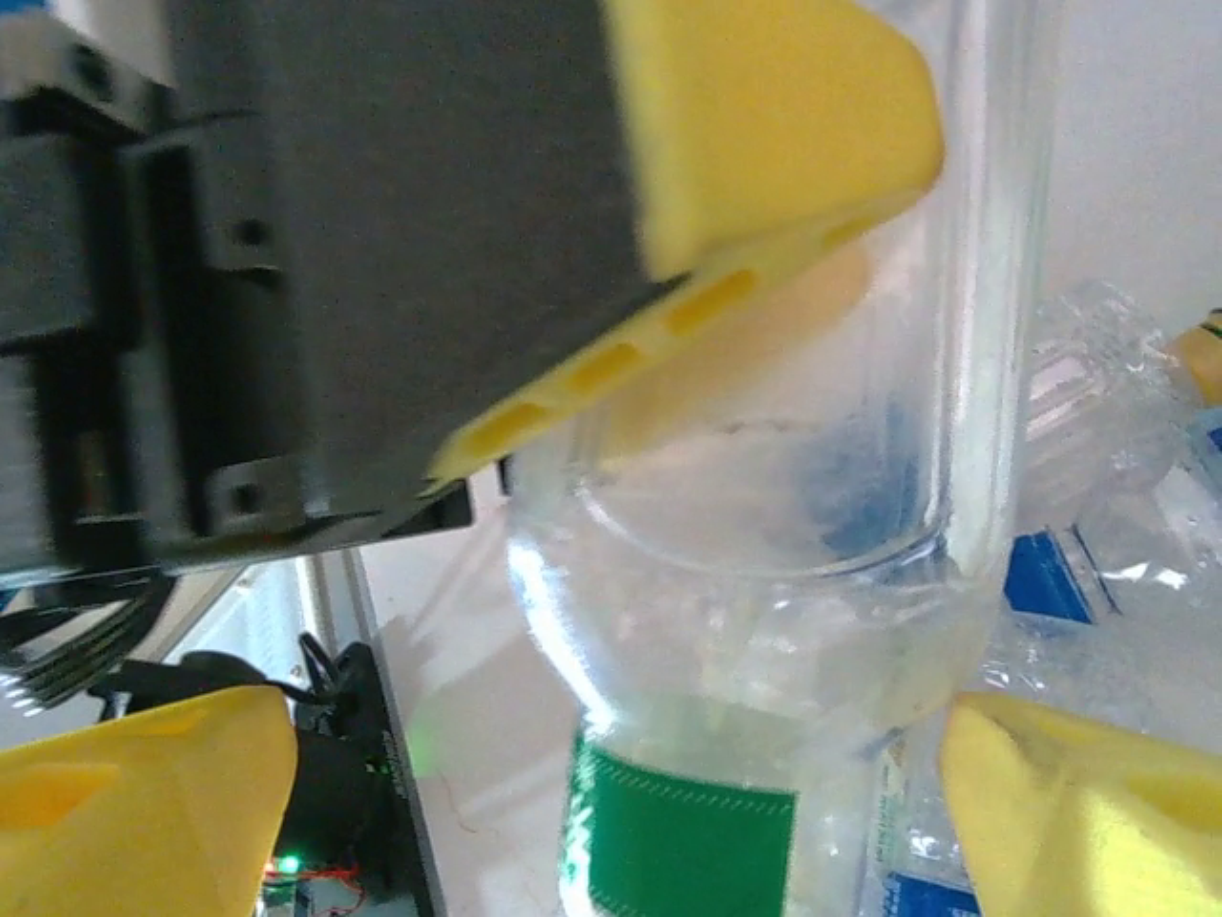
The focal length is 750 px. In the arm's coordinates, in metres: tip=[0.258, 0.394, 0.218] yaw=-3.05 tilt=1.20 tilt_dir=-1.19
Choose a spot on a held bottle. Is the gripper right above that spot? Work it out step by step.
Held bottle: at (764, 631)
Going straight down, the gripper lands at: (618, 726)
Error right in the image ~ 0.023 m
Error up in the image ~ 0.006 m
Image right, in the arm's axes = (cos(yaw), sin(yaw)) = (cos(-3.05), sin(-3.05)) = (-0.996, -0.091)
Image up, in the arm's axes = (-sin(yaw), cos(yaw)) = (0.091, -0.996)
Move = error right * image right + error up * image up = 0.023 * (-0.996, -0.091) + 0.006 * (0.091, -0.996) = (-0.022, -0.008) m
Target = tip + move = (0.258, 0.394) + (-0.022, -0.008) = (0.236, 0.386) m
Distance to move = sqrt((-0.022)**2 + (-0.008)**2) = 0.023 m
Lined up (within 0.02 m)? 0.023 >= 0.02, so no
